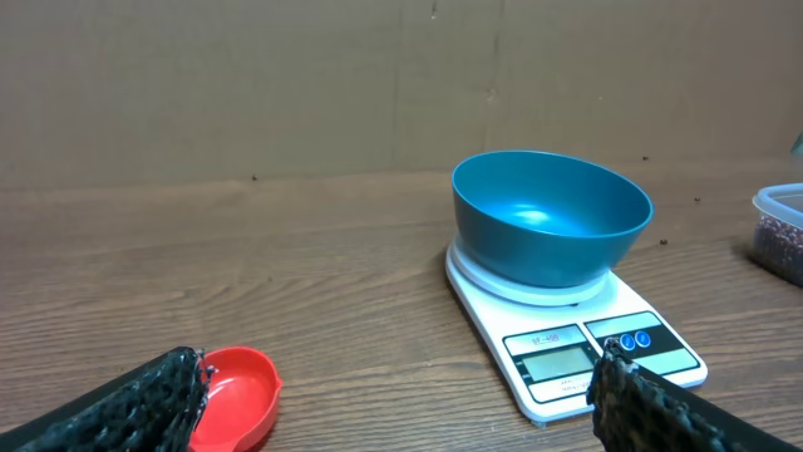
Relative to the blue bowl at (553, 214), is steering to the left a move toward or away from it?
away from
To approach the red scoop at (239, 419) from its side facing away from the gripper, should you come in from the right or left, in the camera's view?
left
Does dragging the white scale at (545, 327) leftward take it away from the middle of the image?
no
